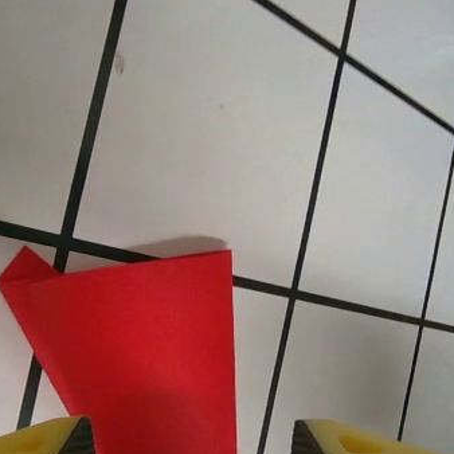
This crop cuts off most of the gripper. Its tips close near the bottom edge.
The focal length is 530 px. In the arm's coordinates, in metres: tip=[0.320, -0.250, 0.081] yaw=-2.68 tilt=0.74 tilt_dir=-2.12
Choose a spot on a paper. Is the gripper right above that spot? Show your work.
Paper: at (148, 367)
Where the gripper would land: (37, 351)
Error right in the picture ≈ 0.035 m
Error up in the picture ≈ -0.011 m
Picture right, in the arm's axes = (cos(yaw), sin(yaw)) = (cos(-2.68), sin(-2.68)) = (-0.895, -0.445)
Picture up, in the arm's axes = (-sin(yaw), cos(yaw)) = (0.445, -0.895)
Move = error right × picture right + error up × picture up = 0.035 × (-0.895, -0.445) + (-0.011) × (0.445, -0.895) = (-0.036, -0.006) m
Target = tip + move = (0.320, -0.250) + (-0.036, -0.006) = (0.284, -0.256) m
Length of the move = √((-0.036)² + (-0.006)²) = 0.036 m
Lined up (within 0.02 m)? 0.036 ≥ 0.02, so no
